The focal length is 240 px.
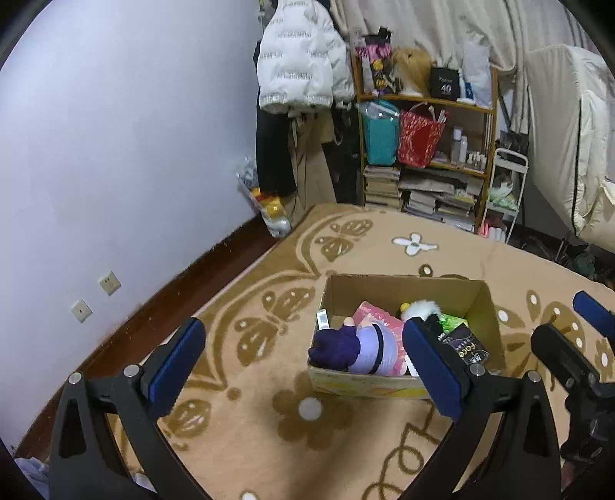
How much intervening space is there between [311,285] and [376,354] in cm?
25.3

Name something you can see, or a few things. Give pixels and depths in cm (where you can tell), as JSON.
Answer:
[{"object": "black-and-white fluffy toy", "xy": [421, 308], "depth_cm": 28.5}, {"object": "pink soft pack", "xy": [375, 314], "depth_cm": 31.5}, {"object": "pale wall", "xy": [135, 173], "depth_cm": 78.2}, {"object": "tan flowered blanket", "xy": [269, 269], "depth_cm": 54.0}, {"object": "white jacket", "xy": [300, 62], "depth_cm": 69.6}, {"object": "shelf", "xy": [488, 112]}]

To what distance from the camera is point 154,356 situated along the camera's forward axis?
6.8cm

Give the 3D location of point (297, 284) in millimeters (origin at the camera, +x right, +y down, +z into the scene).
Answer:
(-15, 69, 486)

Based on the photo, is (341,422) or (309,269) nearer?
(341,422)

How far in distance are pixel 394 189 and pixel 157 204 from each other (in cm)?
117.2

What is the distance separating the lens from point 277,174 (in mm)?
1147

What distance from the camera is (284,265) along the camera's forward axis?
542mm

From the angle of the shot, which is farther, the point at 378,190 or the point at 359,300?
the point at 378,190

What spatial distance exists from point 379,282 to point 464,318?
0.18 metres

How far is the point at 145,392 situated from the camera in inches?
2.09

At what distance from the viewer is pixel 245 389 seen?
309 mm

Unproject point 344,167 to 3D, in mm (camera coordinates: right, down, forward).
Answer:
(225, -463, 1248)

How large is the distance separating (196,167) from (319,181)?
0.64 m

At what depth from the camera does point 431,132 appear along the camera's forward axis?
0.84 meters

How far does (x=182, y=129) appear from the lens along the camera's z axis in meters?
0.89

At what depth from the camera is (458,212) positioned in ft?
3.51

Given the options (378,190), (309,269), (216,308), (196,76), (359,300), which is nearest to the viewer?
(359,300)
